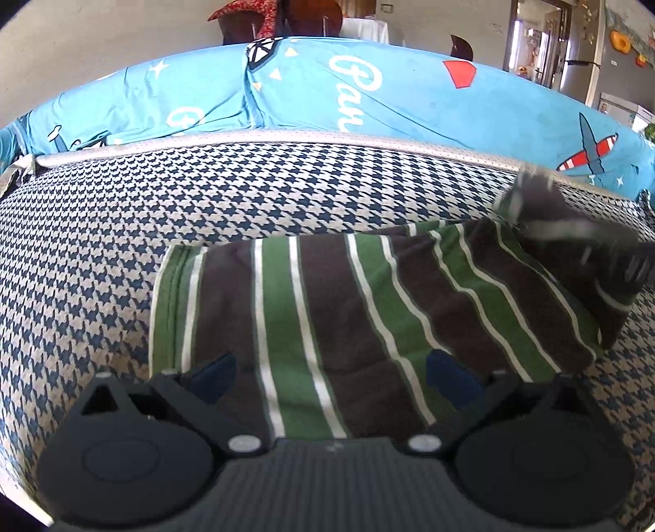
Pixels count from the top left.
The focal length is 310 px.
pixel <310, 514> or pixel <219, 75> farther away:
pixel <219, 75>
pixel <287, 512> or pixel <375, 101> farther away:
pixel <375, 101>
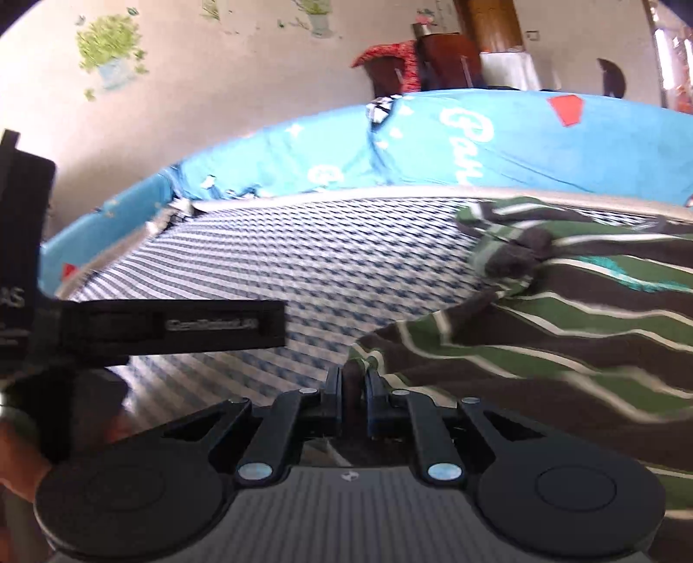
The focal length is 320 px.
pixel <447, 155> or pixel <187, 154> farther away:
pixel <187, 154>
pixel <283, 195> or pixel <256, 113> farther away:
pixel <256, 113>
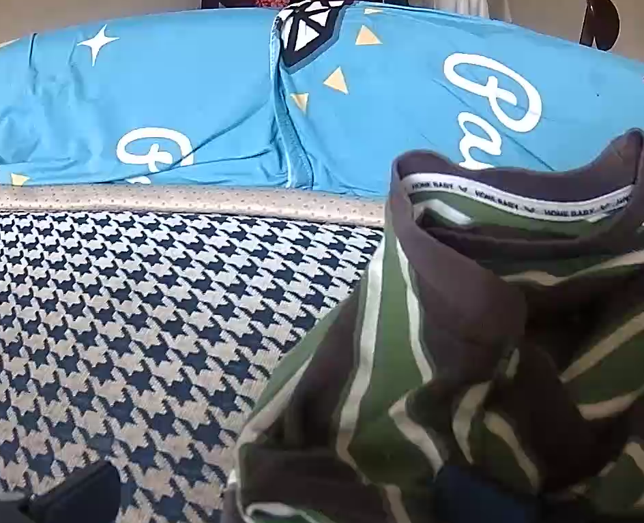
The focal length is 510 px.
pixel <202, 453> or pixel <503, 120> farther away:
pixel <503, 120>
pixel <25, 447> or pixel <181, 307> farther away:
pixel <181, 307>
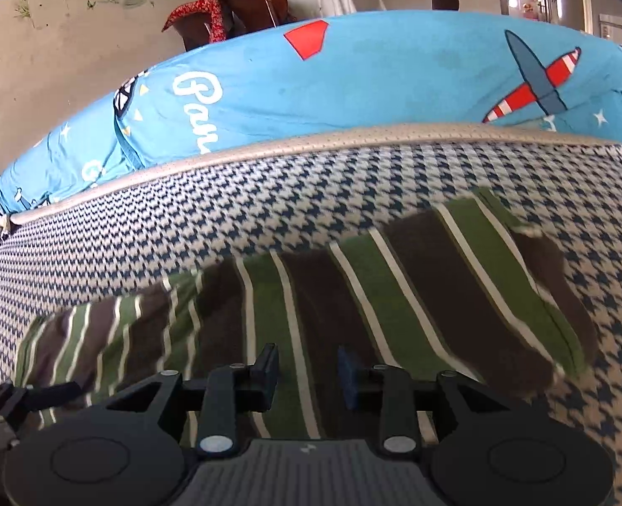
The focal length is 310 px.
pixel <553, 303> or pixel <366, 173> farther away:
pixel <366, 173>
pixel <449, 54> or pixel <196, 45> farther away:
pixel <196, 45>
